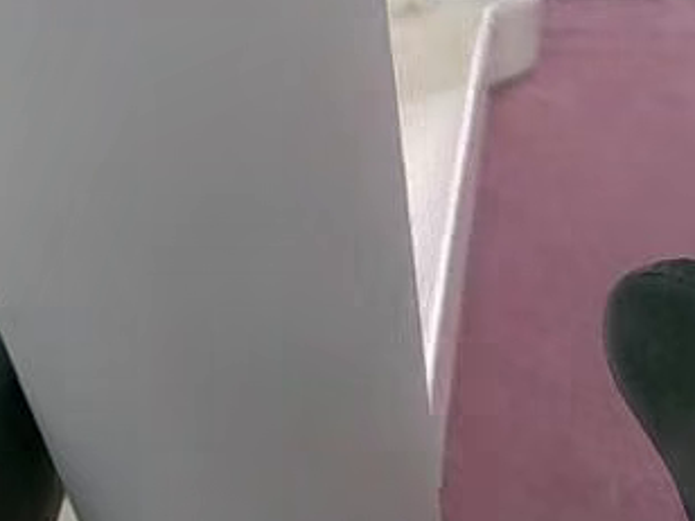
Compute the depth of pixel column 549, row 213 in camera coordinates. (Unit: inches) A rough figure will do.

Approx. 13 in.

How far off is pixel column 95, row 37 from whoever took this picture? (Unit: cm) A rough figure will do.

Approx. 6 cm.

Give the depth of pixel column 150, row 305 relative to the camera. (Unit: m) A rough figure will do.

Approx. 0.07 m.

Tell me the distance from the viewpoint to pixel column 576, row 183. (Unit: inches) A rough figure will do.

Approx. 14 in.

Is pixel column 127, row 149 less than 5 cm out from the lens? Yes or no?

No.

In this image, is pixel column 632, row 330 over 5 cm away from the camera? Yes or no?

Yes.

